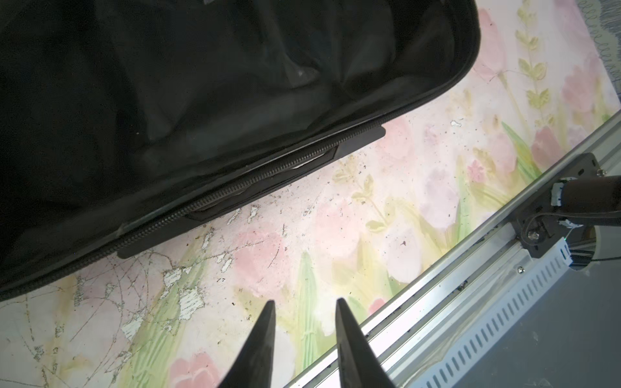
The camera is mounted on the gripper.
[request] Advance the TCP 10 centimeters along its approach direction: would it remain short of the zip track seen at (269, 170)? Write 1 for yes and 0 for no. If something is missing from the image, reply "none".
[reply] 0
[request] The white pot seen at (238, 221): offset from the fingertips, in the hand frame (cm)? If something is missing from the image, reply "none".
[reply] none
